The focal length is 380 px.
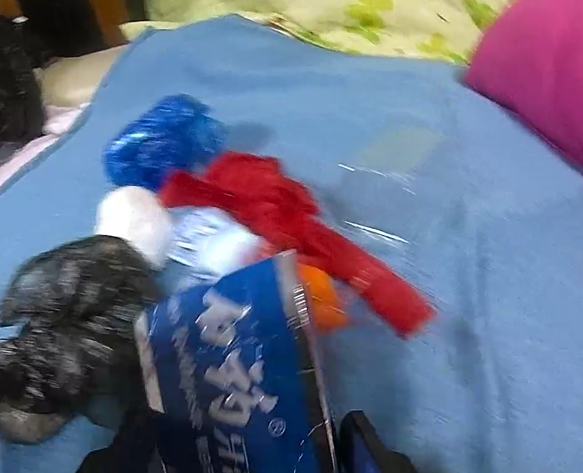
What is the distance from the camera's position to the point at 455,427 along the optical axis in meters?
0.13

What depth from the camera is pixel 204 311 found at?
0.330 feet

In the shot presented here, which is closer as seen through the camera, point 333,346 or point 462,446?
point 462,446

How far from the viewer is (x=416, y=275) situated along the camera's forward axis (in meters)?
0.19

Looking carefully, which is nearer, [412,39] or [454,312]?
[454,312]

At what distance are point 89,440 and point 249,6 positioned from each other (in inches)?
34.81

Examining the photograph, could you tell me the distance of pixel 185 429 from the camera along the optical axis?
3.64 inches

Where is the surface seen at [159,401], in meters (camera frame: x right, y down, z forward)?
(-0.038, 0.046, 0.097)

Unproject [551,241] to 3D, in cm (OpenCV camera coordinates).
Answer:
(16.7, -0.7, 20.4)

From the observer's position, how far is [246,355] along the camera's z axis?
0.313 feet

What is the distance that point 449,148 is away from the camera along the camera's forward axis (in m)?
0.29

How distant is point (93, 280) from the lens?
0.15m

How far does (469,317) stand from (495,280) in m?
0.03

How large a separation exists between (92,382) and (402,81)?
0.45 metres

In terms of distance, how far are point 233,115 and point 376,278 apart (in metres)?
0.29

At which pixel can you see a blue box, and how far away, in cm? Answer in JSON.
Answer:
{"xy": [243, 405], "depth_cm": 9.1}

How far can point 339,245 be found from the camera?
7.90 inches

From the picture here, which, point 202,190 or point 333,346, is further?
point 202,190
